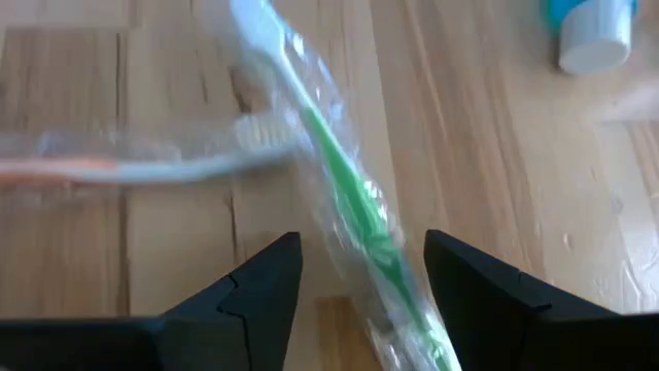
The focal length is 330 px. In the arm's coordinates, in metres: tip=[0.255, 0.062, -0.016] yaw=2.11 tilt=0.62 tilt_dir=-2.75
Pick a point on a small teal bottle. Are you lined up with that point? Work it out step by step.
Small teal bottle: at (591, 22)
Going straight down, the gripper lands at: (368, 241)
Gap right in the picture ~ 0.085 m
Gap up in the picture ~ 0.081 m
Picture right, in the arm's axes = (cos(yaw), sin(yaw)) = (cos(2.11), sin(2.11)) = (-0.513, 0.858)
Picture up, in the arm's axes = (-sin(yaw), cos(yaw)) = (-0.858, -0.513)
Move = gap right * picture right + gap up * picture up = 0.085 * (-0.513, 0.858) + 0.081 * (-0.858, -0.513) = (-0.113, 0.031) m
Goal = tip + move = (0.255, 0.062) + (-0.113, 0.031) = (0.142, 0.093) m
Distance to move = sqrt((-0.113)**2 + 0.031**2) = 0.117 m
Lined up (within 0.02 m)? 0.117 >= 0.02, so no
